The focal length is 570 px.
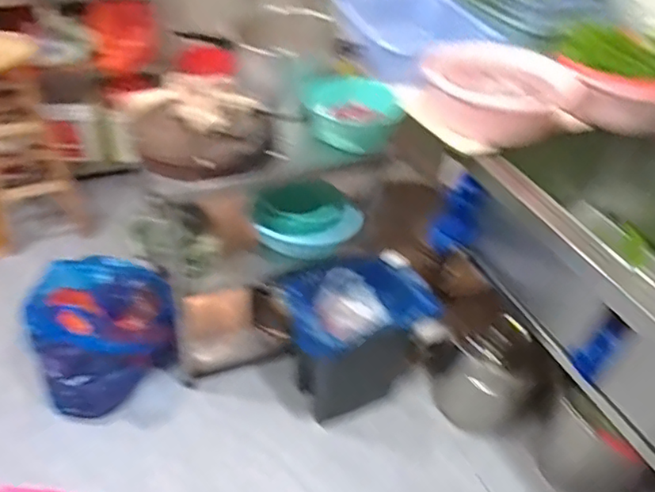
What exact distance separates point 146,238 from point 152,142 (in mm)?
276

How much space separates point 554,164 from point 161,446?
53.72 inches

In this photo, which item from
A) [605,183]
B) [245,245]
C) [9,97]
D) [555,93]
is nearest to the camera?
[555,93]

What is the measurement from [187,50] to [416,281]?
1.277 meters

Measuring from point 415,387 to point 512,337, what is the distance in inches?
12.22

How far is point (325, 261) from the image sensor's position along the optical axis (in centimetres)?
157.9

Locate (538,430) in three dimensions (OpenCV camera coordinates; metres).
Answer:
(0.566, 0.501, 1.555)

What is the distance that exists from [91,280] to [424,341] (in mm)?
1014

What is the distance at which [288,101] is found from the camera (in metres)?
1.499

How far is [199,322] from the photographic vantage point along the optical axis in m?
1.575

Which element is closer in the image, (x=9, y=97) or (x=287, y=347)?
(x=287, y=347)

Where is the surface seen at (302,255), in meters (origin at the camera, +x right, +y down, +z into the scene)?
(-0.070, 0.029, 1.544)

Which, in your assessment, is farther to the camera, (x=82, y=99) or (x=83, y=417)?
(x=82, y=99)

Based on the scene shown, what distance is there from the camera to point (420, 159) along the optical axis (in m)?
1.536

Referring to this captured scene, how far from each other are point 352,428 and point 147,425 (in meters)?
0.594

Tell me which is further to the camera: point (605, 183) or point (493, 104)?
point (605, 183)

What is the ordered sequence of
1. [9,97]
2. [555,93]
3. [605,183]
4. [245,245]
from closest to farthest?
[555,93], [245,245], [605,183], [9,97]

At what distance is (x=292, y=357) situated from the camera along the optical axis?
174.2 centimetres

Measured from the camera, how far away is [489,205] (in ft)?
4.893

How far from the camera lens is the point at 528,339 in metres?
1.577

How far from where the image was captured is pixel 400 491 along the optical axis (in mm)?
1555

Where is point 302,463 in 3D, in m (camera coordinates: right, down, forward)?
(-0.071, 0.628, 1.610)

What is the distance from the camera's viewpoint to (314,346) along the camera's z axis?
57.20 inches
